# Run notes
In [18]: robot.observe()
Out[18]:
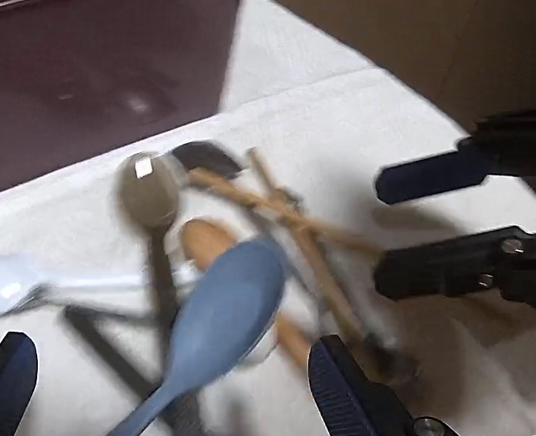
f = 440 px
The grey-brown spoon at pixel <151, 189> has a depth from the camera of 8.5 inches.
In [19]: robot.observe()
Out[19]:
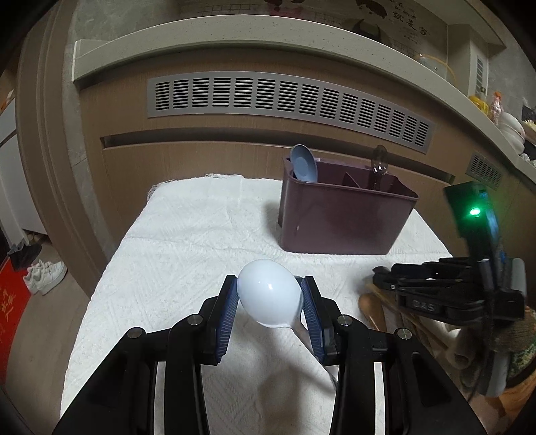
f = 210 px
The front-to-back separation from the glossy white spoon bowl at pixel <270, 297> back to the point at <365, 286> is 4.9 inches.
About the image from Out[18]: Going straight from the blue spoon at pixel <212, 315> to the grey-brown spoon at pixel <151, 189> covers 3.2 inches.
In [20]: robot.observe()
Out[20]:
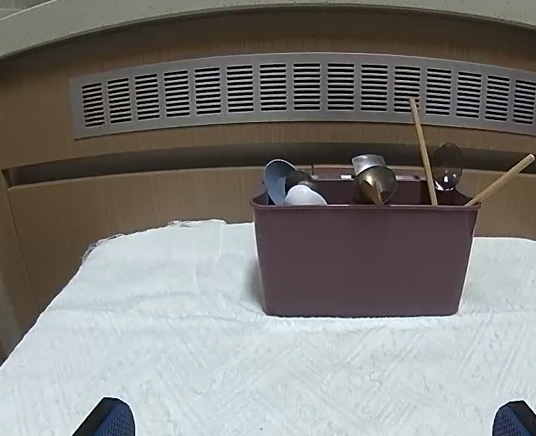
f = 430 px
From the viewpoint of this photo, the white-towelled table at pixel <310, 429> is 9.3 inches away.
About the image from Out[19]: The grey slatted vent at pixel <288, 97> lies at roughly 11.6 inches from the camera.
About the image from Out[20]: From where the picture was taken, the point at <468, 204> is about 12.5 inches away.
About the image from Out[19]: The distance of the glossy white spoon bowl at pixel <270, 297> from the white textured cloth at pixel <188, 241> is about 7.5 inches.
